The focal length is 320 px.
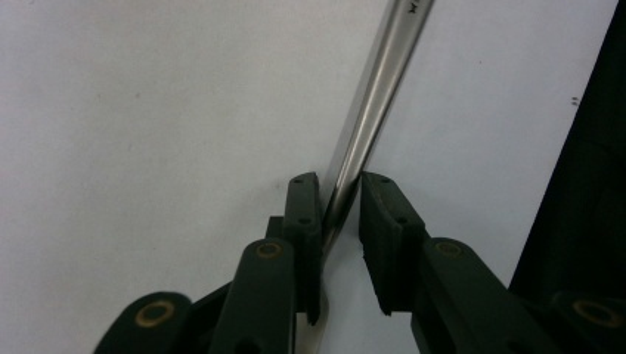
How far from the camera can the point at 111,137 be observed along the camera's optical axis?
0.352ft

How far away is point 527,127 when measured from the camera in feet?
0.357

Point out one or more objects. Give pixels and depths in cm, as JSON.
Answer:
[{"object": "steel utensil handle", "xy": [374, 103], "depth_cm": 10.7}]

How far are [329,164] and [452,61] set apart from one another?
2.14 inches

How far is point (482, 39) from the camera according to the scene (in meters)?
0.108

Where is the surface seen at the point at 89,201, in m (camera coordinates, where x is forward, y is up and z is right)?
(0.107, -0.008, -0.075)

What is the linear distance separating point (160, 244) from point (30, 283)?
46mm

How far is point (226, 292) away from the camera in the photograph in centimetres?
6.5

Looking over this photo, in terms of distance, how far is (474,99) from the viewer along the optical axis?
0.108m

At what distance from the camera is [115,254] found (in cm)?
10.8

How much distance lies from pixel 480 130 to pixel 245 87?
0.266ft

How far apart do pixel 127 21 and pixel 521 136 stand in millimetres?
139

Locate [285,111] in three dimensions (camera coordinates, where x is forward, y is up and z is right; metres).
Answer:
(0.108, 0.022, -0.009)

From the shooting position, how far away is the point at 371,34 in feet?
0.353

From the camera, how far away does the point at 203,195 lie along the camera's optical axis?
10.8cm
